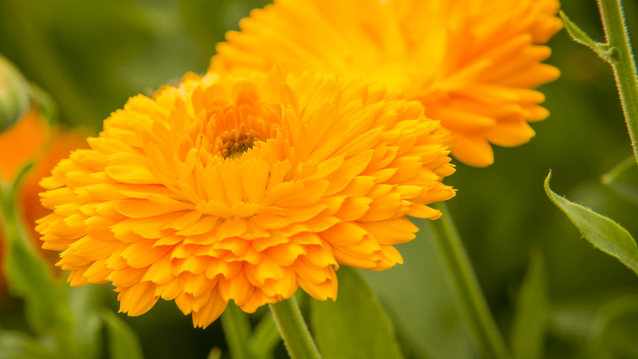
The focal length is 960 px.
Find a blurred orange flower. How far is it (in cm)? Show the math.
Location: (418, 40)
Opposite edges: (242, 20), (556, 68)
Span in the image = sqrt((556 - 242)**2 + (68 - 20)**2) = 318 px
True span ~ 5.3 cm
Distance = focal length * true span / span in the image = 960 * 5.3 / 318 = 16.0 cm
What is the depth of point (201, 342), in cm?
24.3
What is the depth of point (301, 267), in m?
0.125
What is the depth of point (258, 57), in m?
0.161
